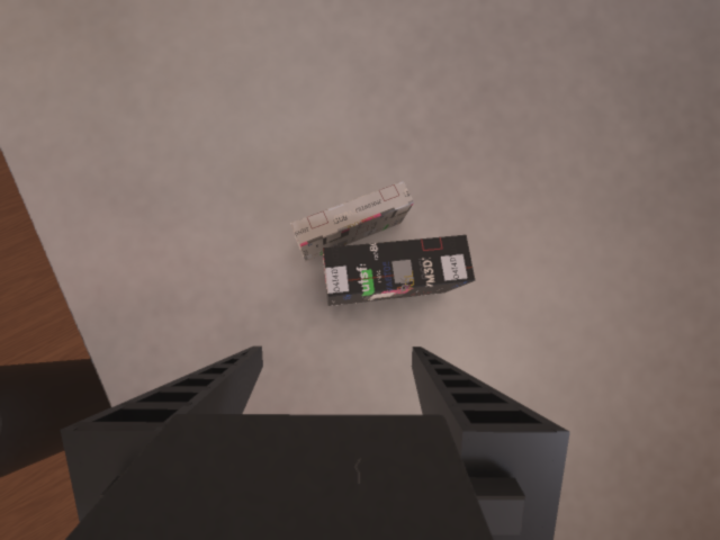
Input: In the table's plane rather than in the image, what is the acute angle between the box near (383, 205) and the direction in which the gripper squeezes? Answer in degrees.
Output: 24
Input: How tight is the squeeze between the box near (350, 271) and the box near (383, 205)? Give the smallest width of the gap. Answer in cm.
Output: 1
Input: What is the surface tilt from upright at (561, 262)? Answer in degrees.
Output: 90
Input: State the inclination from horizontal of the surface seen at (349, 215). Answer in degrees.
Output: 0
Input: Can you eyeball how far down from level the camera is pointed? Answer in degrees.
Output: 77
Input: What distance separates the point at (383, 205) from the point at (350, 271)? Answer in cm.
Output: 7
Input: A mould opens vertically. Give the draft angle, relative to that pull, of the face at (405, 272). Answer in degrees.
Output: 90
